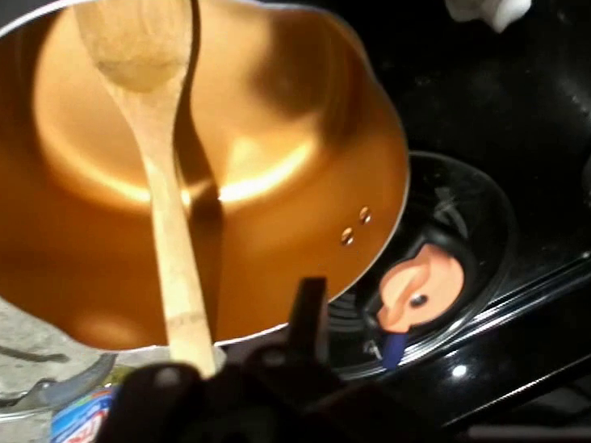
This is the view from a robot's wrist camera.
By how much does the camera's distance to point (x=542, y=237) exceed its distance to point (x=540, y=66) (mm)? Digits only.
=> 143
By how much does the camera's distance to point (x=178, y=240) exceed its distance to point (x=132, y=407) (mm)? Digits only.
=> 239
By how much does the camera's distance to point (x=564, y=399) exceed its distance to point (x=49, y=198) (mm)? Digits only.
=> 172
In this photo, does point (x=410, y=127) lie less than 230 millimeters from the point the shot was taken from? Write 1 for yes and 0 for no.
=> 0
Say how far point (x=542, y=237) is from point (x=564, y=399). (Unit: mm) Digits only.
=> 168
